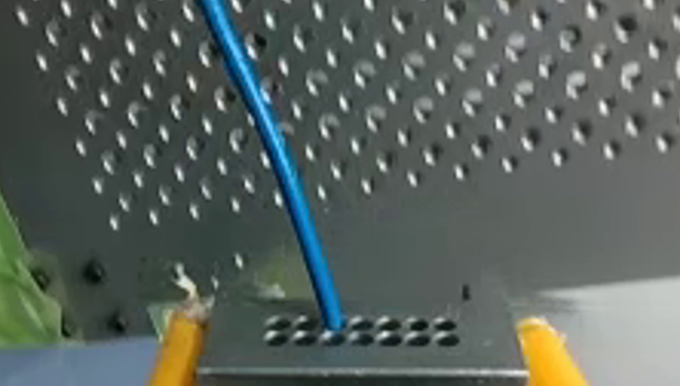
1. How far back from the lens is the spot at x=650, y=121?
Approximately 36 cm
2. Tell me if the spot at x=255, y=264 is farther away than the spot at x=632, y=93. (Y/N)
Y
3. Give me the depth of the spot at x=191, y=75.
Approximately 38 cm
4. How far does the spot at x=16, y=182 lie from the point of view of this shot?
Approximately 42 cm
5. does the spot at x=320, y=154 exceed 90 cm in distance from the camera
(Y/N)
N
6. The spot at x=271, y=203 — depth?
Approximately 41 cm
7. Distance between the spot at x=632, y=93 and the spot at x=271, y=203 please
Approximately 16 cm
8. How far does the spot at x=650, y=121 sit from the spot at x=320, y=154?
Approximately 13 cm
